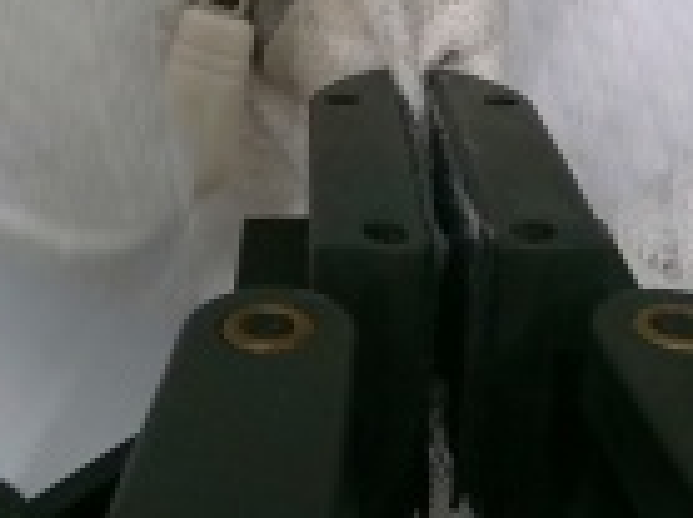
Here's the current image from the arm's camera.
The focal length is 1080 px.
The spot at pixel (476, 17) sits 12.3 centimetres from the camera.
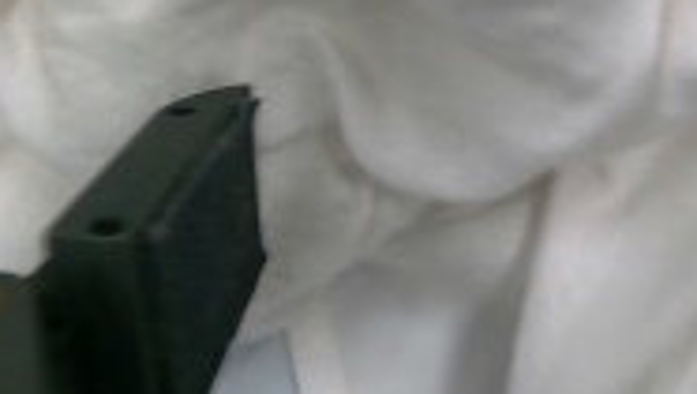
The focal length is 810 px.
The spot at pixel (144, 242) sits 7.8 centimetres from the camera.
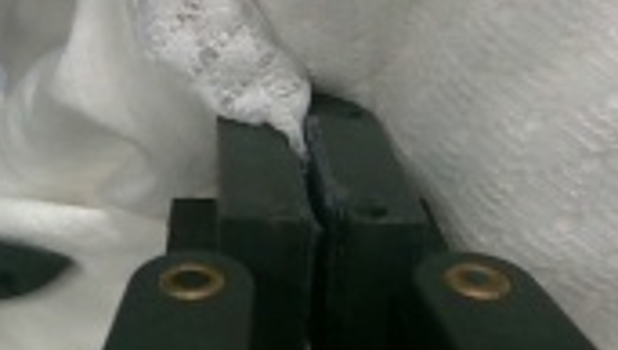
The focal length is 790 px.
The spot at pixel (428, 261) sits 7.6 centimetres from the camera.
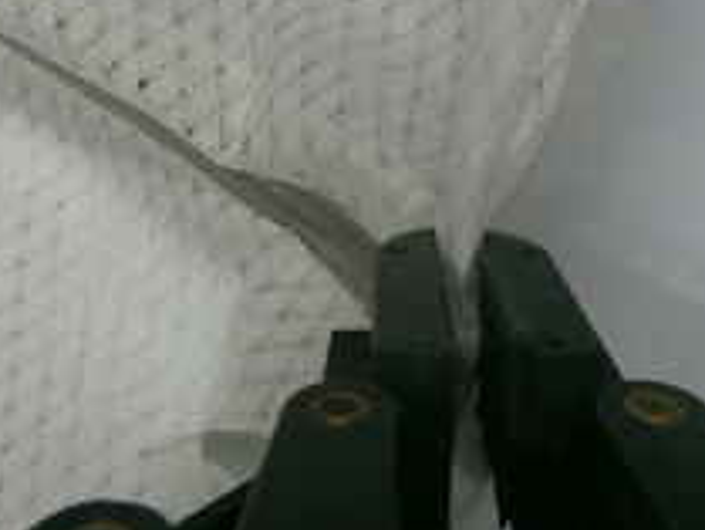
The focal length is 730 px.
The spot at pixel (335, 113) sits 13.5 centimetres from the camera.
